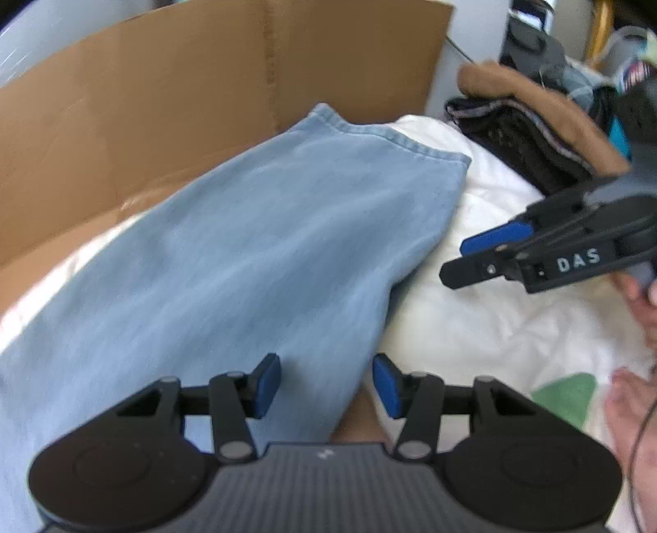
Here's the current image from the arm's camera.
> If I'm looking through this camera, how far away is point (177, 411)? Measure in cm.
Approx. 7.2 cm
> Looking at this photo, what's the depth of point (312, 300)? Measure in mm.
Approx. 194 mm
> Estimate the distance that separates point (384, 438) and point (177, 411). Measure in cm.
Approx. 11.5 cm
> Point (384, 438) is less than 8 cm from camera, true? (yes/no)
No
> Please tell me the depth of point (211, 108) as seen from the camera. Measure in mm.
Approx. 290 mm
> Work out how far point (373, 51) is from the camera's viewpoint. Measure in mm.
Approx. 275 mm
